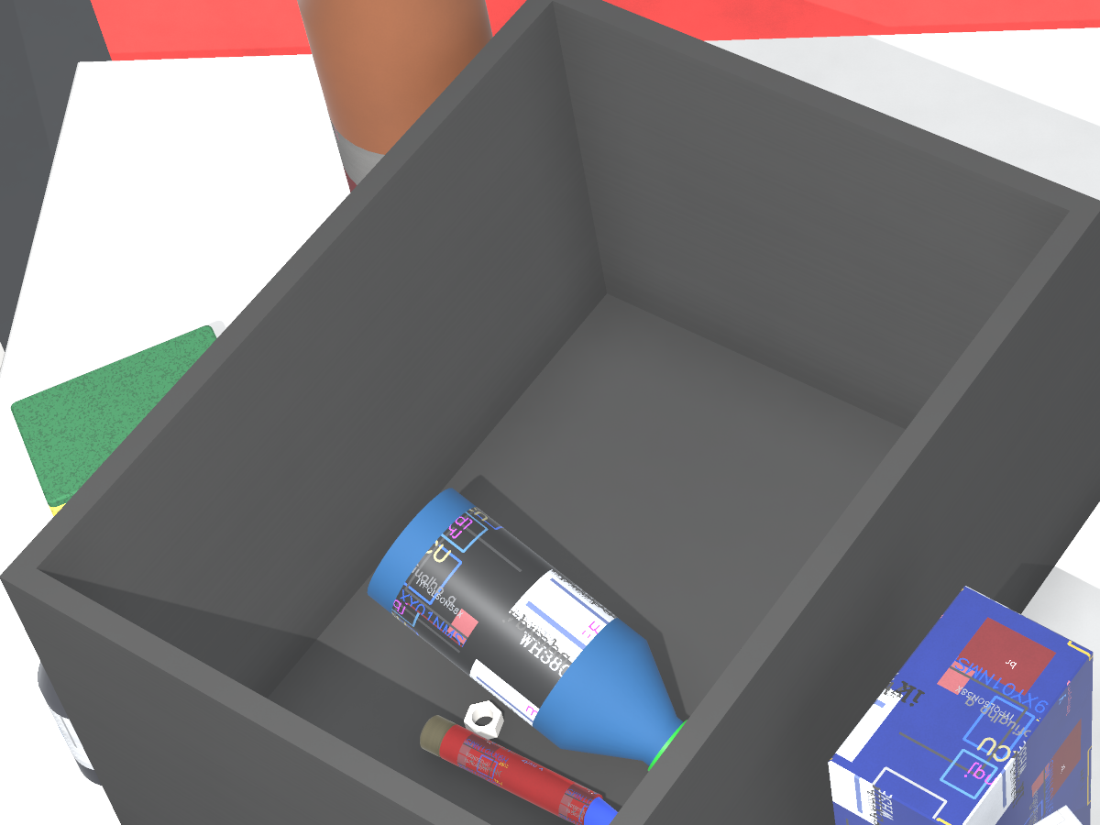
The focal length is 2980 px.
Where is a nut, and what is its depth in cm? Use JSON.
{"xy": [480, 712], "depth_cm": 142.7}
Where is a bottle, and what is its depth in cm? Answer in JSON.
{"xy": [525, 632], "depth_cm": 136.8}
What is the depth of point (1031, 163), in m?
1.602
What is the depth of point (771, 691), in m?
1.190
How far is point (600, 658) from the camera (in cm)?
136.5
